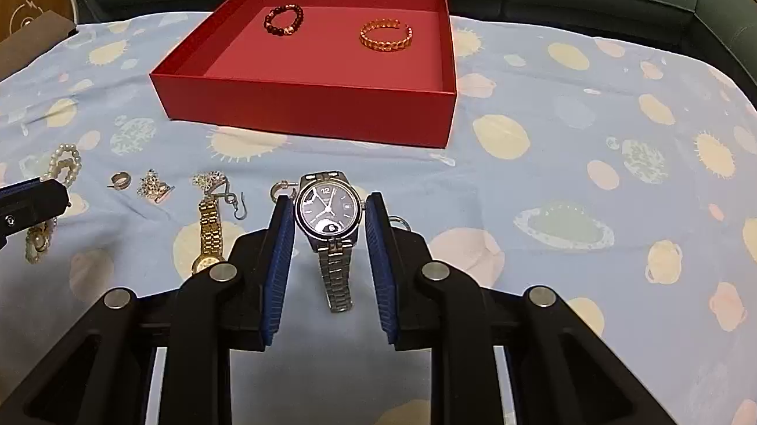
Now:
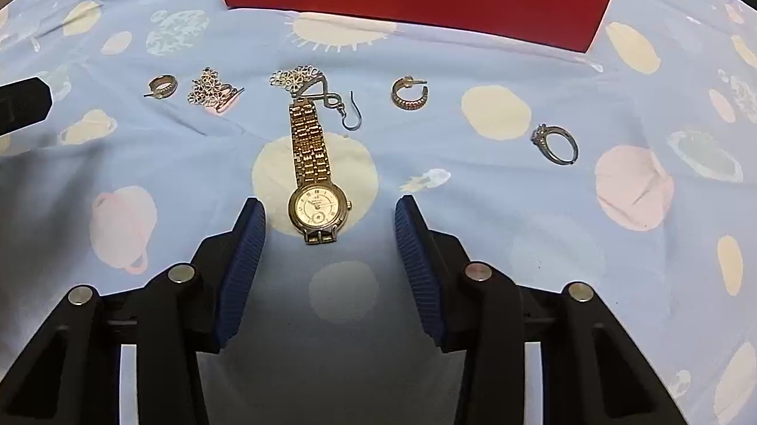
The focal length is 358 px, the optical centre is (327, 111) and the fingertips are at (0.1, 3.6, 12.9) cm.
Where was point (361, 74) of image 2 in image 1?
[251, 179]
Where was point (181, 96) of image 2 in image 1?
[132, 189]
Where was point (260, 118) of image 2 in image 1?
[181, 209]
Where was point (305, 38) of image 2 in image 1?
[217, 151]
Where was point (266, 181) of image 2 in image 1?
[181, 252]
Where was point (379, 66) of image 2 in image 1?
[264, 173]
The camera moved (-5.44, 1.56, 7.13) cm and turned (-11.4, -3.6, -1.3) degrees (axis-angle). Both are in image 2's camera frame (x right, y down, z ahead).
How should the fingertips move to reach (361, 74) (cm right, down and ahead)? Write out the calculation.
Match in image 1: (251, 179)
Lens distortion: small
With the camera's turn undone = (251, 179) rotated by (11.4, 3.6, 1.3) degrees = (275, 105)
Shift in x = 275 - 361 = -86 px
Pixels from centre = 275 - 327 = -52 px
Depth = (focal length * move right - pixels from centre * move ahead) / shift = (358 * (-5.44) - (-52) * 7.13) / (-86) = (-1947.52 - (-370.76)) / (-86) = -1576.76 / (-86) = 18.3 cm
Right of the camera = (x - centre x) * depth / focal length = (361 - 327) * 18.3 / 358 = 1.7 cm
Down from the camera = (y - centre y) * depth / focal length = (74 - 111) * 18.3 / 358 = -1.9 cm
Offset = (right, down, depth) - fingertips = (1.7, -1.9, 18.3) - (0.1, 3.6, 12.9) = (1.6, -5.5, 5.4) cm
Is that point where the fingertips would close? no
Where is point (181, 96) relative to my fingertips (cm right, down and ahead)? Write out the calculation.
Match in image 1: (132, 189)
Lens distortion: too large to triangulate
Depth by eye ~ 18.7 cm
Right of the camera ~ -8.1 cm
Down from the camera ~ -0.8 cm
Offset = (right, down, depth) - fingertips = (-8.1, -0.8, 18.7) - (0.1, 3.6, 12.9) = (-8.2, -4.4, 5.8) cm
Is that point where the fingertips would close? no
